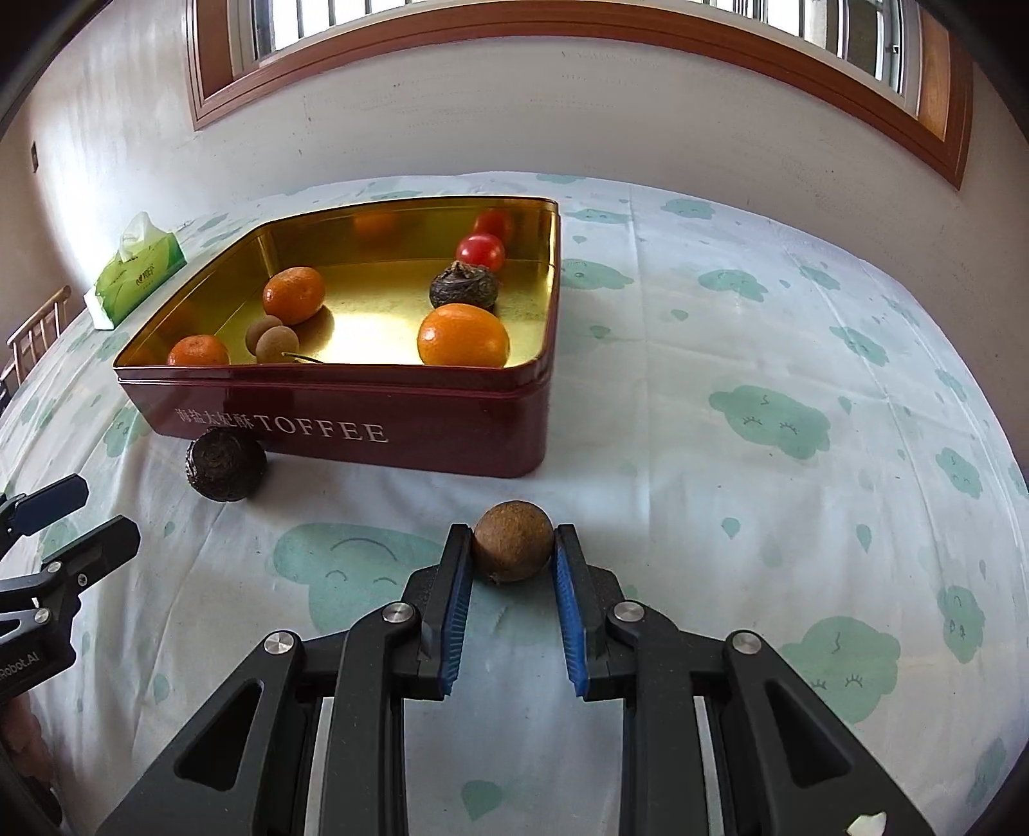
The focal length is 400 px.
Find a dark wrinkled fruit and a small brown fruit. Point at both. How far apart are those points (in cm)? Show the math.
Dark wrinkled fruit: pixel (226, 462), depth ≈ 12.9 cm
Small brown fruit: pixel (512, 538), depth ≈ 10.9 cm
Difference across the image ≈ 11.7 cm
Depth difference = 12.9 - 10.9 = 2.0 cm
Total distance = sqrt(difference across the image^2 + depth difference^2) = sqrt(11.7^2 + 2.0^2) = 11.9 cm
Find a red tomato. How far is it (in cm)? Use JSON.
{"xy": [480, 247], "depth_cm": 22.4}
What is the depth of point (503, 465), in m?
0.141
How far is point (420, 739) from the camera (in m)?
0.088
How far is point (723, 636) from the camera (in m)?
0.105
